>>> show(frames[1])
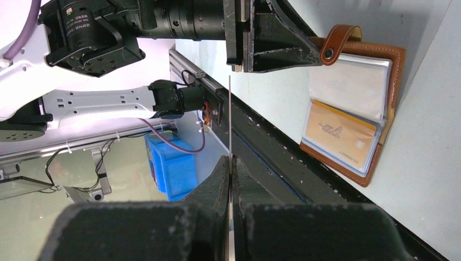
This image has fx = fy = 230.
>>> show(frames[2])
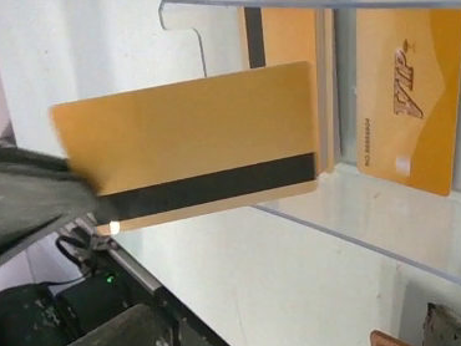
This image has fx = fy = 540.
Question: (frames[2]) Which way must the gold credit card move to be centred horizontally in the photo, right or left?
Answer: left

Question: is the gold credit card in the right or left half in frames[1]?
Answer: right

